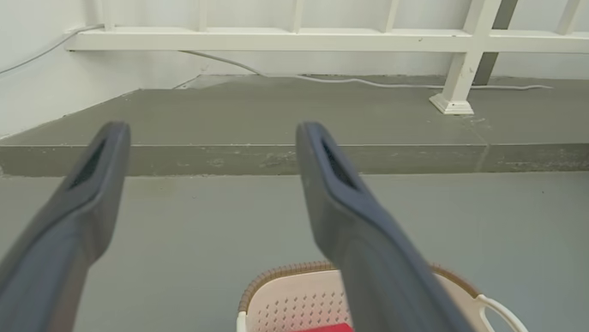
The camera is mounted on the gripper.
Q1. Which is the closer of the two, the spot at pixel column 436, row 64 or the spot at pixel column 241, row 244?
A1. spot at pixel column 241, row 244

Q2. How much distance separates the camera from the spot at pixel column 366, row 79? Use cm. Number only.
A2. 118.6

Q3. What's the distance to the spot at pixel column 449, row 153 from the camera position? Use cm. Number only.
A3. 97.1

Q4. Please report the distance between the lens and the spot at pixel column 513, row 245. Use cm. Number only.
A4. 84.9

Q5. What's the distance from my viewpoint to the spot at pixel column 527, row 265? Use cm. Number only.
A5. 81.5

Q6. Depth estimate for the spot at pixel column 45, row 87, please. Use cm. Number only.
A6. 77.6

Q7. how far apart the spot at pixel column 436, row 64 and the spot at pixel column 513, row 245
Use cm. Number only.
A7. 60.5

